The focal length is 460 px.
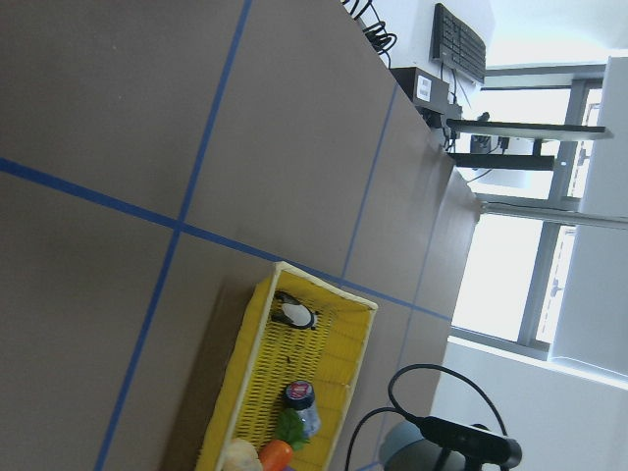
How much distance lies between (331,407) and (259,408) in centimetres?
13.9

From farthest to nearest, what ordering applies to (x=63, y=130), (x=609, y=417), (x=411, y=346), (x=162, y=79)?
(x=609, y=417)
(x=411, y=346)
(x=162, y=79)
(x=63, y=130)

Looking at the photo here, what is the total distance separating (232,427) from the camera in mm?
533

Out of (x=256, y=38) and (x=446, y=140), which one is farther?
(x=446, y=140)

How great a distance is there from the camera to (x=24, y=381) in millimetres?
391

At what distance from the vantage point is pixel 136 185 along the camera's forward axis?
45.2 cm

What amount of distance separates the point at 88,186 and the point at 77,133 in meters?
0.047

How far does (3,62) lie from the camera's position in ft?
1.121

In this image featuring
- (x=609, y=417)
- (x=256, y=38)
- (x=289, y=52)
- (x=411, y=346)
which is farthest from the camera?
(x=609, y=417)

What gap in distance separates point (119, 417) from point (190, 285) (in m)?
0.156

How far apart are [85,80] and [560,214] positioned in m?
1.377

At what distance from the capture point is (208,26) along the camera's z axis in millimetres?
494

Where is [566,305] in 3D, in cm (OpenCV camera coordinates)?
(134.4, 36.4, 242.1)

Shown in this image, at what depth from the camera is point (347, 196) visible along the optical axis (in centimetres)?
79.8

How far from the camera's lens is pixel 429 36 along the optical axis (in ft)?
3.973

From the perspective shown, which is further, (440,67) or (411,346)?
(440,67)

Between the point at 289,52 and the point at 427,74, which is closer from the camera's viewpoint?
the point at 289,52

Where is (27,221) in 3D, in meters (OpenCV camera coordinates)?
(-0.235, -0.013, 0.374)

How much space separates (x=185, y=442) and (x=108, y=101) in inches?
16.06

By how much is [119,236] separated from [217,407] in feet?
0.867

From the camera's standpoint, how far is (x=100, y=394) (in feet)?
1.495

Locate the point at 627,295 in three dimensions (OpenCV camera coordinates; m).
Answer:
(1.576, 0.294, 2.281)

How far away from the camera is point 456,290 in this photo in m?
1.447
